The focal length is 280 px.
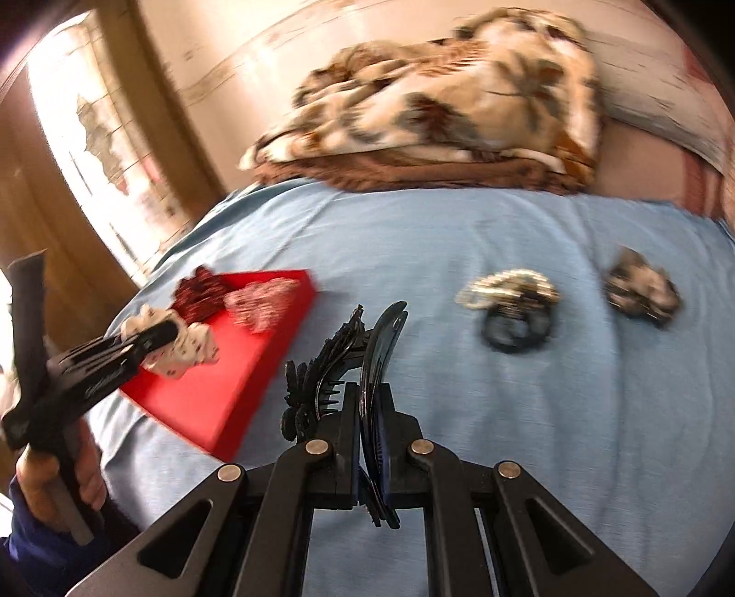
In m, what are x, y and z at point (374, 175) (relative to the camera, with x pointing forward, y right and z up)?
(0.524, 0.024, 0.291)

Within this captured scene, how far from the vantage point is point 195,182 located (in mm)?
976

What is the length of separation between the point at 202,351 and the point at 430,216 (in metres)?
0.358

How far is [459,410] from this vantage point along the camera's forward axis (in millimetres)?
201

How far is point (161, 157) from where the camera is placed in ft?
2.606

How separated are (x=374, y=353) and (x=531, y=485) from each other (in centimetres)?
7.9

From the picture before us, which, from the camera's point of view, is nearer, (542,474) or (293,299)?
(542,474)

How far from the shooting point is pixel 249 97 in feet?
2.556

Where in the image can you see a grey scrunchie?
(641,287)

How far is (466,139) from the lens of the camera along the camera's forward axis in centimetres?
38.3

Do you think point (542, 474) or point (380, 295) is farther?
point (380, 295)

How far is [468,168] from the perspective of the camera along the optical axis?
0.427 m

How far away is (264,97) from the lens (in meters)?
0.769

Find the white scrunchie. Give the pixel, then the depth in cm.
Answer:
(179, 349), 20.6 cm

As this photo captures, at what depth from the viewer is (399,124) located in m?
0.402

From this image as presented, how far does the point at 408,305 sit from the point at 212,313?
0.282m

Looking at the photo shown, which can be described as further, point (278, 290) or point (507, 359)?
point (278, 290)

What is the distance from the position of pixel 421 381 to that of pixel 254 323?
0.194 meters

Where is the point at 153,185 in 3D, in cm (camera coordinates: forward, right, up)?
(81.0, -84.2, 53.3)

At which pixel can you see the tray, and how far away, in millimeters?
(221,395), 274 millimeters
